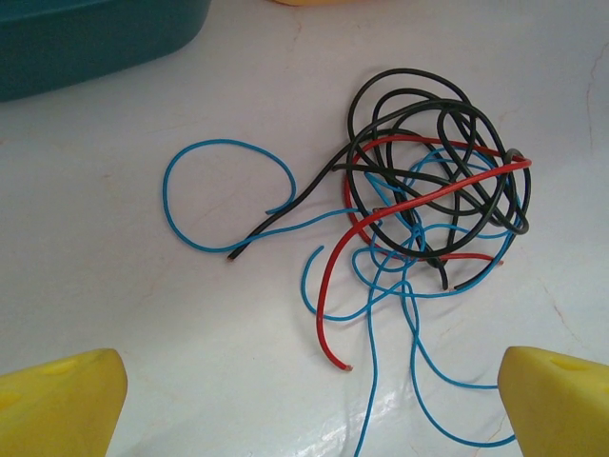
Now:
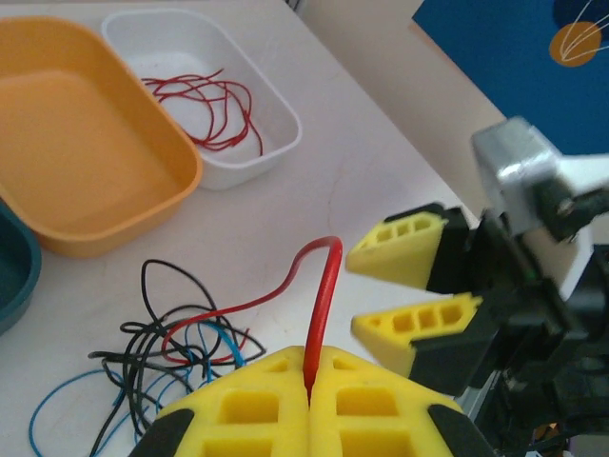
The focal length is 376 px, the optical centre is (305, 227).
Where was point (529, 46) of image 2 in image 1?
out of view
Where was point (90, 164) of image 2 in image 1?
out of view
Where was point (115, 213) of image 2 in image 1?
out of view
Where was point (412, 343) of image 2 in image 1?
out of view
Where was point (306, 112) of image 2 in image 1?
out of view
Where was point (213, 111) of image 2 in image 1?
out of view
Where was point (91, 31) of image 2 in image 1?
out of view
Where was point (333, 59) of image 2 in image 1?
out of view
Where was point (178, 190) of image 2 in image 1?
out of view
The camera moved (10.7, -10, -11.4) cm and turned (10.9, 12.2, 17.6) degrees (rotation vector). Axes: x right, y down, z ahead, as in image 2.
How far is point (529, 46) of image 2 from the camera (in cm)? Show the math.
Same point in image 1: out of view, so can't triangulate
Estimated depth: about 57.8 cm
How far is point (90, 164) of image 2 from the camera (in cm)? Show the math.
Same point in image 1: out of view, so can't triangulate
Estimated depth: about 38.7 cm
